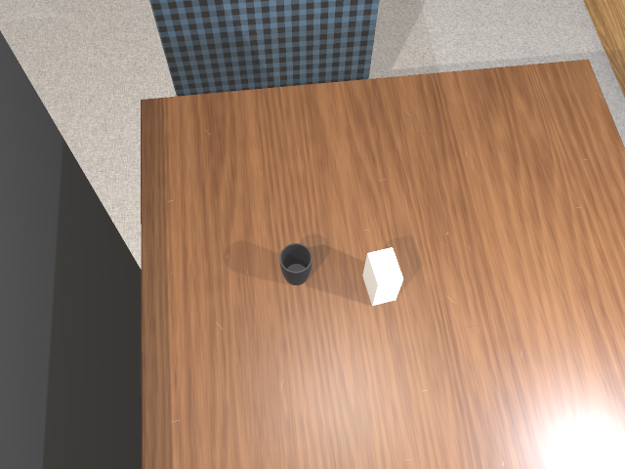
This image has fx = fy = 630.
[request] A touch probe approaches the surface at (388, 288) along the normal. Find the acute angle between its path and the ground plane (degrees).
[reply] 0
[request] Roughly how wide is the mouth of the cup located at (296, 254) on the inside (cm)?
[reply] 4.2
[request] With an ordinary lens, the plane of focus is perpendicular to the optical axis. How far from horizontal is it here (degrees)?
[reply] 26
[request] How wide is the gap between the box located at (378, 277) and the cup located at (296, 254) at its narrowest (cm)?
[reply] 7.5
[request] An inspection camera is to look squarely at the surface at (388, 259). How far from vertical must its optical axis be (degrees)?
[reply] 0
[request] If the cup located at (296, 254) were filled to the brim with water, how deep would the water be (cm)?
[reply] 5.7
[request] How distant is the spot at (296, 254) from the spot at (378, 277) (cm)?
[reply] 13.6
